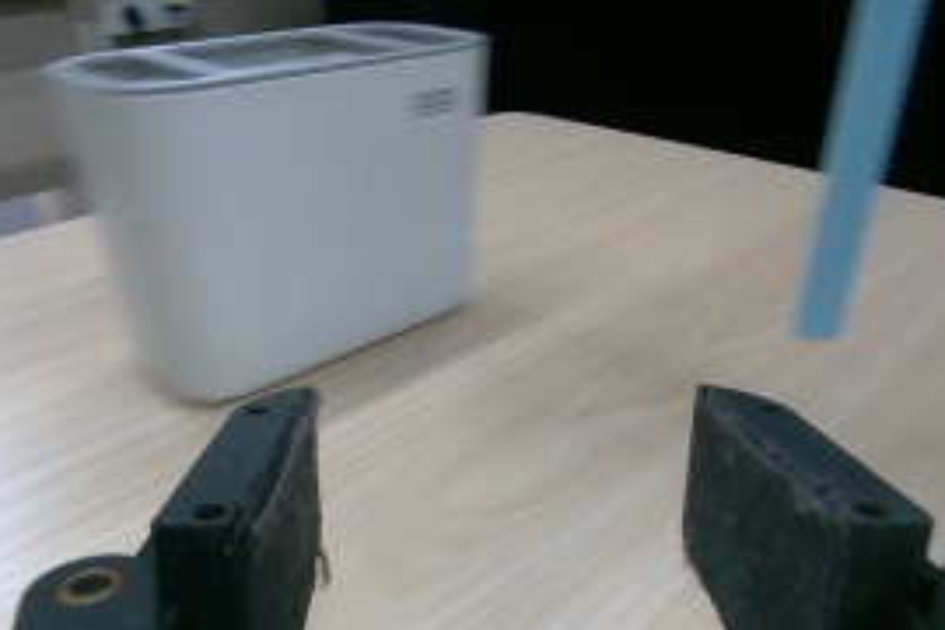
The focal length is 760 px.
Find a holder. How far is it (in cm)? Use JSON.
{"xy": [281, 215], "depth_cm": 25.5}
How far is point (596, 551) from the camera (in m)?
0.218
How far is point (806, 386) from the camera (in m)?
0.294
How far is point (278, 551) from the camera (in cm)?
7.9
